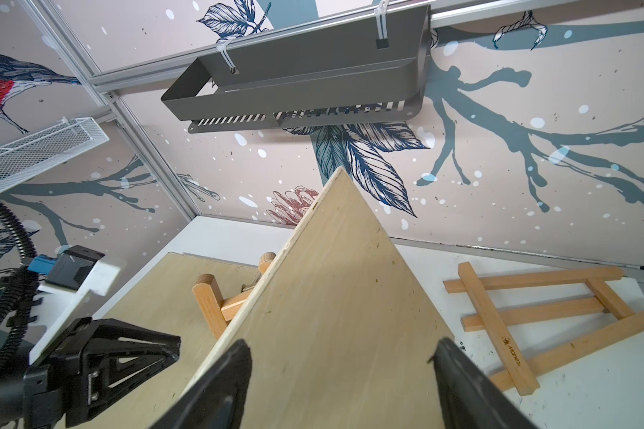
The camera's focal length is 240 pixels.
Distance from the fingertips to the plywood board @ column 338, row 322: 10 cm.
